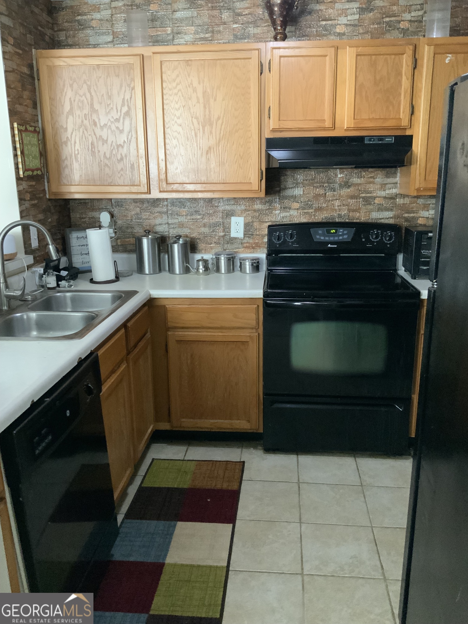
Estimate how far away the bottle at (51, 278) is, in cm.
270.2
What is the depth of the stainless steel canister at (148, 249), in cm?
319.7
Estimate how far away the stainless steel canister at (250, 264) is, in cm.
317.6
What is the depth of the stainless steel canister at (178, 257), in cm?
311.0
